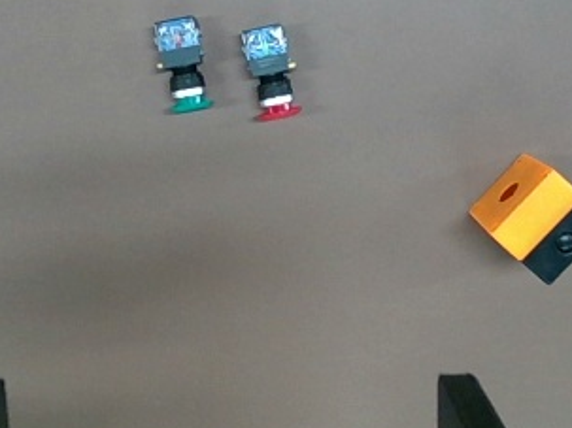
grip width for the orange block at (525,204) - 6.9 centimetres
